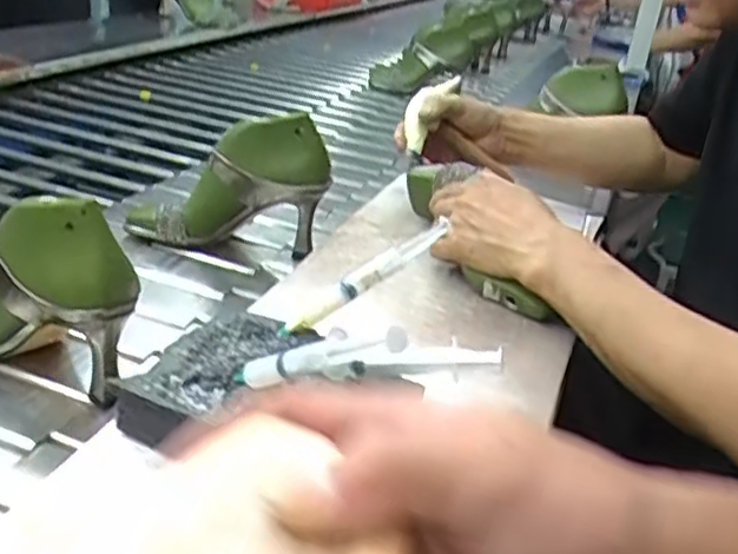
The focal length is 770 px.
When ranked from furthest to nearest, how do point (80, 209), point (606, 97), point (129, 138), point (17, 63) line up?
point (17, 63)
point (129, 138)
point (606, 97)
point (80, 209)

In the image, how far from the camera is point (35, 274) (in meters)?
0.543

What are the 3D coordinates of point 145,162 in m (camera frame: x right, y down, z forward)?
(-0.312, -0.161, 1.082)

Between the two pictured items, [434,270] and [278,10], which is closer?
[434,270]

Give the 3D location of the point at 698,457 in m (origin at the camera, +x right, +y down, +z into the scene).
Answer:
(0.265, 0.146, 0.623)

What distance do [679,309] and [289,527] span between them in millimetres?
453

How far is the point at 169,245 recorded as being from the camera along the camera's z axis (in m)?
0.832

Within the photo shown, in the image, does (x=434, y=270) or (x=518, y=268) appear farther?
(x=434, y=270)

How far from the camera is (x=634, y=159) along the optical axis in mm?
984

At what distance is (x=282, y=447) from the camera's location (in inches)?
9.67

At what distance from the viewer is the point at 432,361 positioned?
479 mm

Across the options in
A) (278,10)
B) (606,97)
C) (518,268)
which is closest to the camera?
(518,268)

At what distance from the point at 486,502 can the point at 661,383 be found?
402 mm

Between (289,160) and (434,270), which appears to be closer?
(434,270)

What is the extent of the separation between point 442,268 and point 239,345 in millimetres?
269

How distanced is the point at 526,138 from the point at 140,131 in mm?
621

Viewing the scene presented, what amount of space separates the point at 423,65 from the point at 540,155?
34.74 inches

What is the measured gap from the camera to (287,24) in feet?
7.867

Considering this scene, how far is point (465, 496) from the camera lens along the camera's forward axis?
20.4cm

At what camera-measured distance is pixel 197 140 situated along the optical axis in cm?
114.5

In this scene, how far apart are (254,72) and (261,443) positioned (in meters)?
1.653

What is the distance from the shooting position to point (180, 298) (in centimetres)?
75.7

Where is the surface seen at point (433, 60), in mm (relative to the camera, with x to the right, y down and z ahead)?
(137, -463, 1654)
